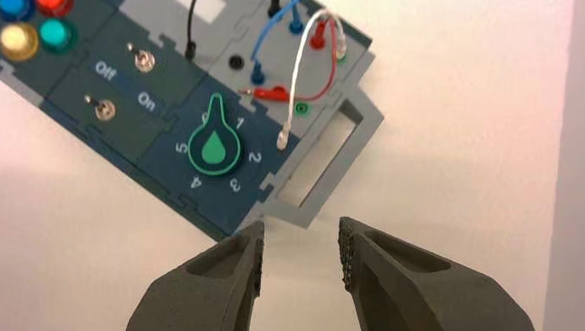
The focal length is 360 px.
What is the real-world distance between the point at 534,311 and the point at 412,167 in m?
0.194

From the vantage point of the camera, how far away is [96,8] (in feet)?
1.025

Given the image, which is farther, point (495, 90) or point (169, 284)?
point (495, 90)

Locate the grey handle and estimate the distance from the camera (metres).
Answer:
[332, 164], 0.304 metres

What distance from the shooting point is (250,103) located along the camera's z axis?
308 mm

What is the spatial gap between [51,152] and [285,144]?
0.275 m

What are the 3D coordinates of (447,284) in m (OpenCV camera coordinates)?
(0.035, 0.027, 0.082)

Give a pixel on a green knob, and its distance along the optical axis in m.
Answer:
(215,147), 0.282 m

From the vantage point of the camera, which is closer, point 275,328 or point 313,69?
point 313,69

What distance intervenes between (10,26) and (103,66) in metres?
0.091

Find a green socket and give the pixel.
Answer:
(301, 109)

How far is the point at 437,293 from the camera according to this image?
0.078 meters

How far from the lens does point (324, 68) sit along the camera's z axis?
313mm

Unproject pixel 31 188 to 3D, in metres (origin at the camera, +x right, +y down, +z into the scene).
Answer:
(-0.280, 0.024, 0.378)

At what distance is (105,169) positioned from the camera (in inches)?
15.08

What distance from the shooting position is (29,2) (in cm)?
30.7

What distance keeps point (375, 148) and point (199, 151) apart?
0.199 m

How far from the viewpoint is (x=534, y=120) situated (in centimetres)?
40.6

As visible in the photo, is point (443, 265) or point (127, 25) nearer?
point (443, 265)

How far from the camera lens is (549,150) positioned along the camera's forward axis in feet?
1.321
